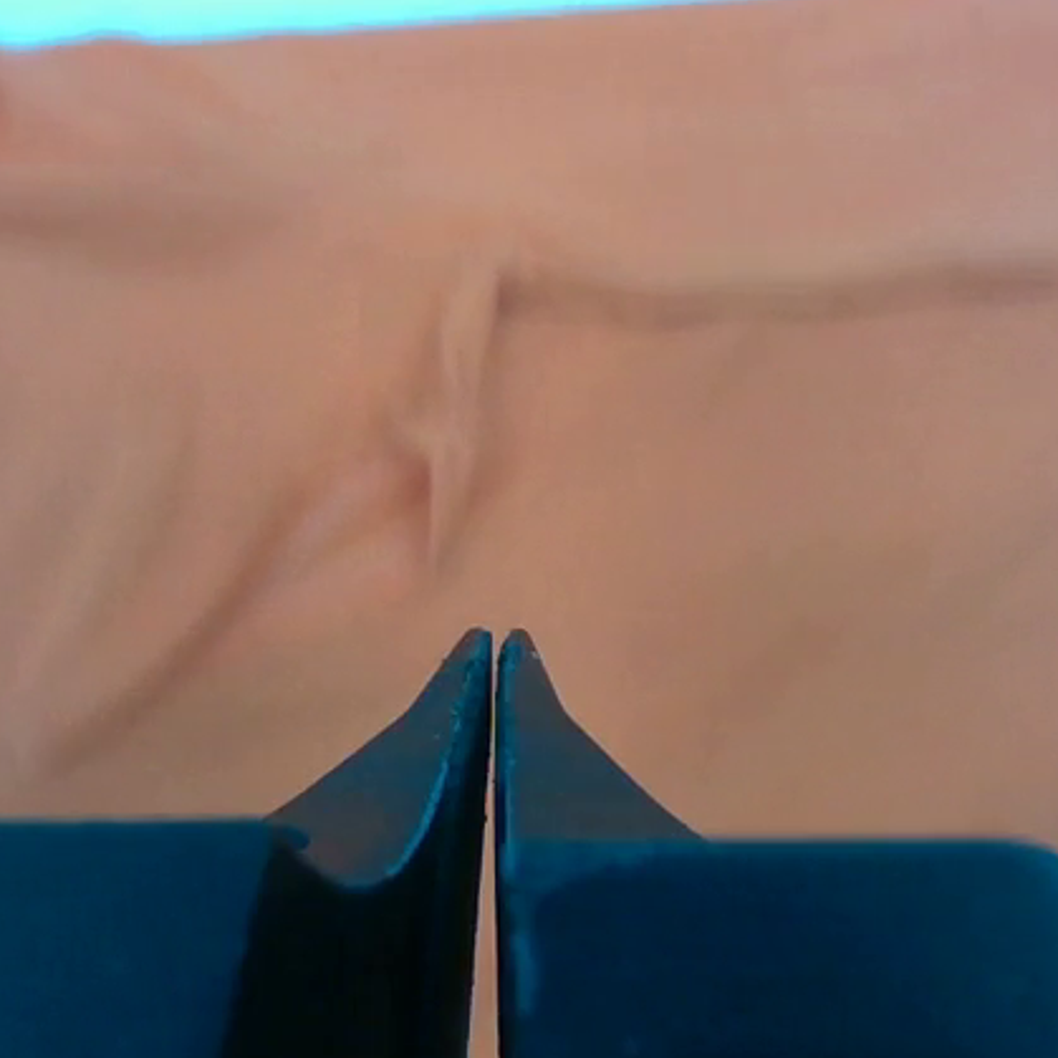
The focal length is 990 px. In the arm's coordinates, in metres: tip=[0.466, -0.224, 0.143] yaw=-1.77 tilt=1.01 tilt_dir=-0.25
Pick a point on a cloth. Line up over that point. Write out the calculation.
Cloth: at (842, 359)
Going straight down, the gripper lands at: (487, 700)
Gap right in the picture: about 0.112 m
Gap up in the picture: about 0.103 m
Picture right, in the arm's axes = (cos(yaw), sin(yaw)) = (cos(-1.77), sin(-1.77)) = (-0.198, -0.980)
Picture up, in the arm's axes = (-sin(yaw), cos(yaw)) = (0.980, -0.198)
Move = gap right * picture right + gap up * picture up = 0.112 * (-0.198, -0.980) + 0.103 * (0.980, -0.198) = (0.079, -0.130) m
New position = tip + move = (0.466, -0.224) + (0.079, -0.130) = (0.545, -0.354) m
Length of the move = sqrt(0.079^2 + (-0.130)^2) = 0.152 m
Lined up before the move (within 0.02 m)? 0.152 >= 0.02, so no
